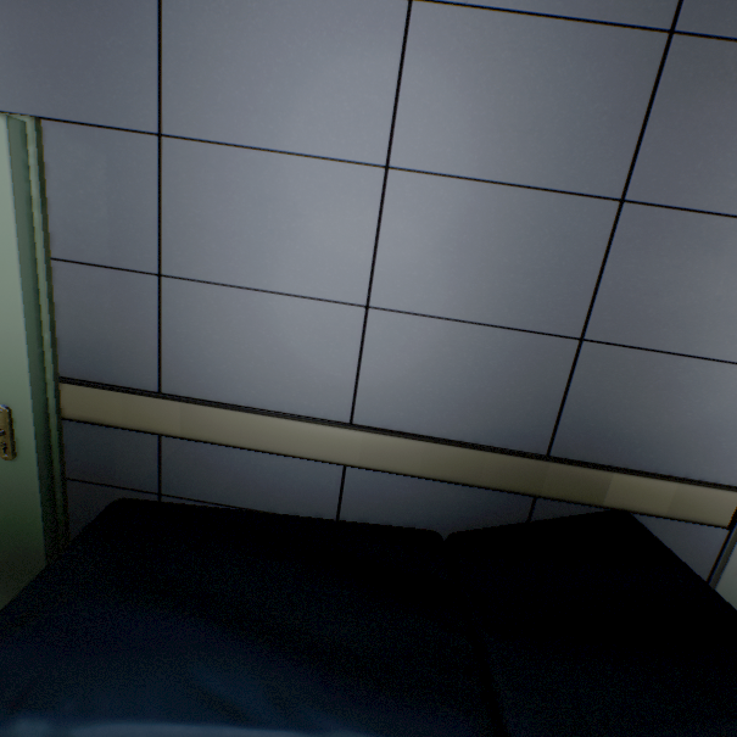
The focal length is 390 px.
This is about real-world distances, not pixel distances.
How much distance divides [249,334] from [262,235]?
38 centimetres

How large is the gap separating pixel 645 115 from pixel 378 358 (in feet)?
3.92

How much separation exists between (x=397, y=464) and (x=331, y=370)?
0.47 meters

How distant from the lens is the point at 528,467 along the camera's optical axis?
1556mm

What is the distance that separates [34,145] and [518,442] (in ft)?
6.55

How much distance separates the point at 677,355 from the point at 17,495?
2613 millimetres

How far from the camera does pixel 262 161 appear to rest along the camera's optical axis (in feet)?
4.54

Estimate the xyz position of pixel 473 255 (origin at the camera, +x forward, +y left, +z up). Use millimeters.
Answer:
(1419, -380, 410)

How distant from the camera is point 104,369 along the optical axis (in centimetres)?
162

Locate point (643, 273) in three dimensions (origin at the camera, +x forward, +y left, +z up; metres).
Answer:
(1.40, -0.98, 0.34)

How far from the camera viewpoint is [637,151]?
4.28ft

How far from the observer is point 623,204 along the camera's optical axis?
4.42 ft

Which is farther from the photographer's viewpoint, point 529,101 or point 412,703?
point 529,101

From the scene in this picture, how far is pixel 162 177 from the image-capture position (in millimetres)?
1419

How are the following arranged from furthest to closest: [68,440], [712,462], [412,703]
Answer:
1. [68,440]
2. [712,462]
3. [412,703]

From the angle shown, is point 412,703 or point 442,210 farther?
point 442,210

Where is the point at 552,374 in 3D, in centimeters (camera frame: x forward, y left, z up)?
(151, -71, -2)

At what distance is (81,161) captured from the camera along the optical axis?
1.42 metres

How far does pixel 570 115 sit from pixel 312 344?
46.4 inches

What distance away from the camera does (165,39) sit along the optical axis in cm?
131

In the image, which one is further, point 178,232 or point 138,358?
point 138,358

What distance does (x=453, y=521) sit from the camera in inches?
66.9

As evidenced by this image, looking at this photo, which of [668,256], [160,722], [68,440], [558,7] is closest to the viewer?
[160,722]
